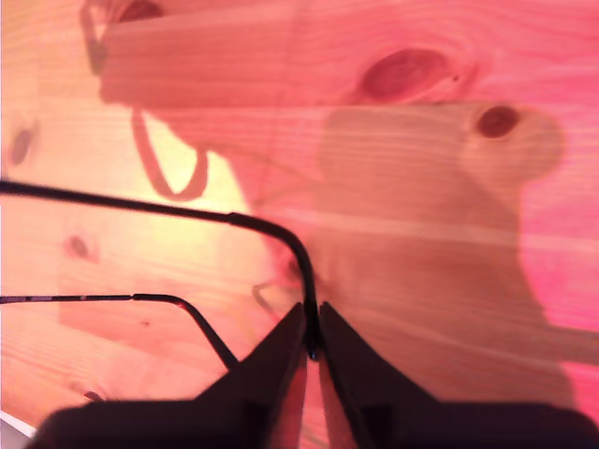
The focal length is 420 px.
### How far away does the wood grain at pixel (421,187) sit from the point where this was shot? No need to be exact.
About 18 cm.

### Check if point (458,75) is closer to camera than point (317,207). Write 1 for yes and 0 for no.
1

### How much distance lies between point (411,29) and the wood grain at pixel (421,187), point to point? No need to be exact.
About 6 cm.

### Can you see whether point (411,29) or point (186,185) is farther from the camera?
Point (186,185).

